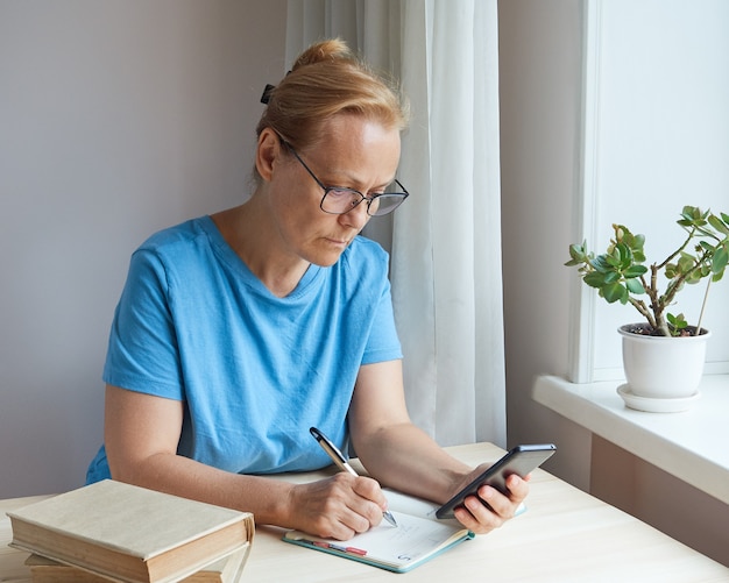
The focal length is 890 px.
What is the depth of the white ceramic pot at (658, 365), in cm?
140.0
